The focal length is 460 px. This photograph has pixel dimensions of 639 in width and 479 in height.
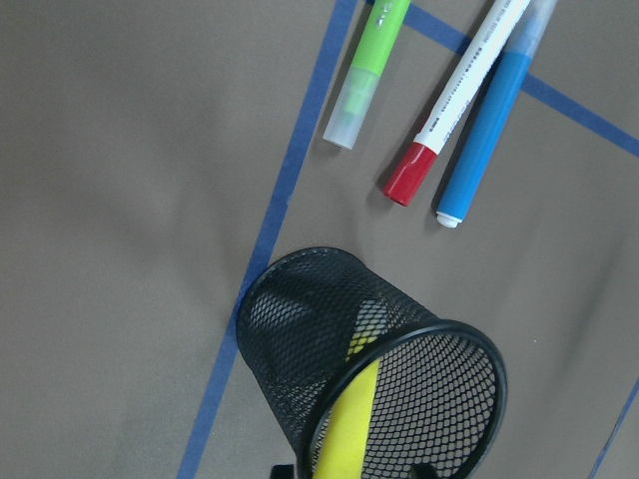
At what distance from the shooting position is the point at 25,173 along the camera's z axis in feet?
0.585

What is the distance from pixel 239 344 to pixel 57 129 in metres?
0.127

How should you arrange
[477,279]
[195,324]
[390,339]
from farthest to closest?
[477,279], [195,324], [390,339]

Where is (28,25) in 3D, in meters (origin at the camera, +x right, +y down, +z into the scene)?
(-0.104, -0.077, 0.165)

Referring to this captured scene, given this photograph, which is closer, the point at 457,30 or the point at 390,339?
the point at 390,339

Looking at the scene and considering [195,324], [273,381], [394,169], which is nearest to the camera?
[273,381]

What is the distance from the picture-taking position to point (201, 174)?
20.6 cm

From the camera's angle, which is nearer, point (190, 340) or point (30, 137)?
point (30, 137)

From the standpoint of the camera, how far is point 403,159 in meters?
0.238

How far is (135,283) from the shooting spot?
0.208 metres

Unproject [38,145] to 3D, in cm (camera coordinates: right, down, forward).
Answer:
(-10.8, -3.7, 17.7)

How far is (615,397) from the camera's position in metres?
0.411

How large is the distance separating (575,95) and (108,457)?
0.331 m

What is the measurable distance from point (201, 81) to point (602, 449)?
0.471 m

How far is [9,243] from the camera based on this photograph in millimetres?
183

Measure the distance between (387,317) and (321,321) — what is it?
0.031m

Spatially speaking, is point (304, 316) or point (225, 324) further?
point (225, 324)

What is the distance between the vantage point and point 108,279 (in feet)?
0.666

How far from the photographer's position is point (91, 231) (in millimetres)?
194

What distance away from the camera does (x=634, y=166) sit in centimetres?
32.6

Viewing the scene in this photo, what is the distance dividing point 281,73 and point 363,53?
0.039 m

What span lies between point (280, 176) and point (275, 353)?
0.082 metres

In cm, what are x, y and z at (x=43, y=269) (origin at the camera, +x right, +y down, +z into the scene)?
(-11.4, 1.2, 19.1)
